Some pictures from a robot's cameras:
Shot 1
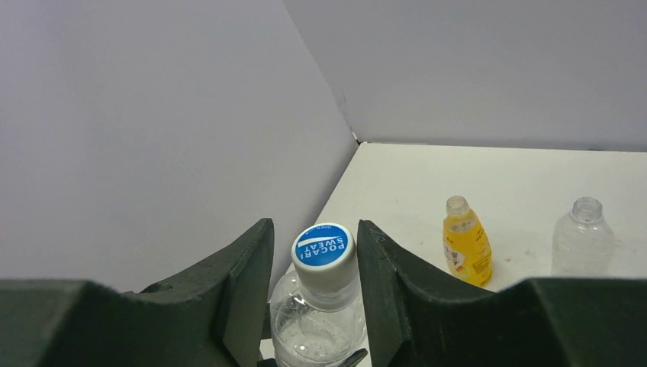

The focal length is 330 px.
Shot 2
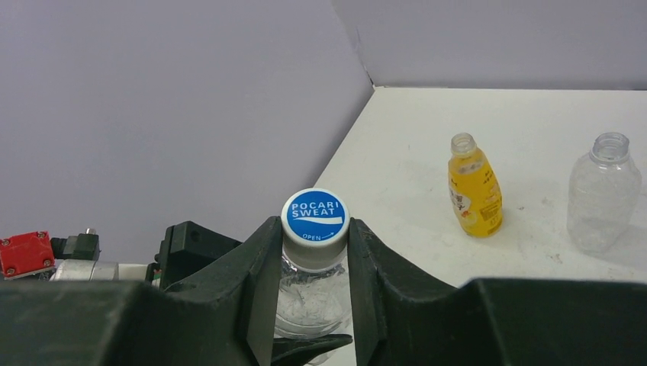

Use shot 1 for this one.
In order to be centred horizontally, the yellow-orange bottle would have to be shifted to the left.
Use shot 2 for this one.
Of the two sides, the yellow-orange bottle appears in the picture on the right.
